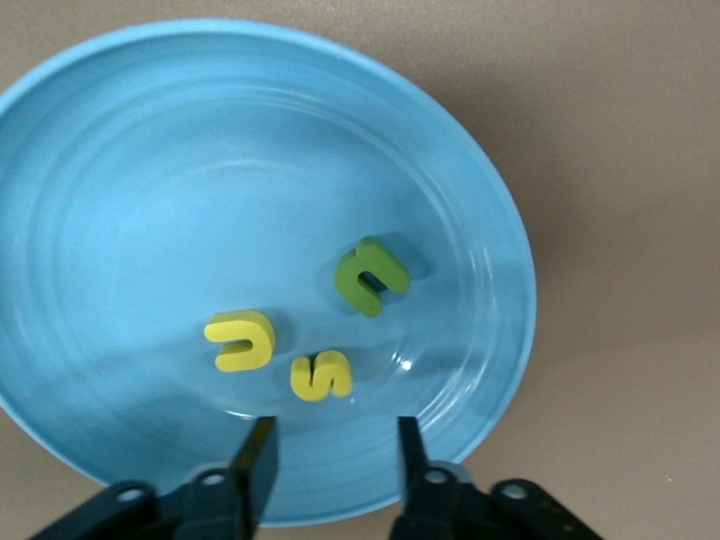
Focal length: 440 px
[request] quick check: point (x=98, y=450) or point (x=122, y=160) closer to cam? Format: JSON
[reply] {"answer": "point (x=122, y=160)"}
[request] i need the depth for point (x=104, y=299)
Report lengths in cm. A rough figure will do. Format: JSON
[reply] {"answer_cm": 16}
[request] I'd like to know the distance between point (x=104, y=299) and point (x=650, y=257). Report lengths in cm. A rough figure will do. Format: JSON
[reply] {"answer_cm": 21}
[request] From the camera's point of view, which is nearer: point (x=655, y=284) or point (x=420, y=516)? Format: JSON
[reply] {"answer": "point (x=420, y=516)"}
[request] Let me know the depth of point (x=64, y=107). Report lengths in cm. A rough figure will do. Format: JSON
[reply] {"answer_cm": 13}
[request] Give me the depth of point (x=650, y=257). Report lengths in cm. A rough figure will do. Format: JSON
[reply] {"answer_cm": 17}
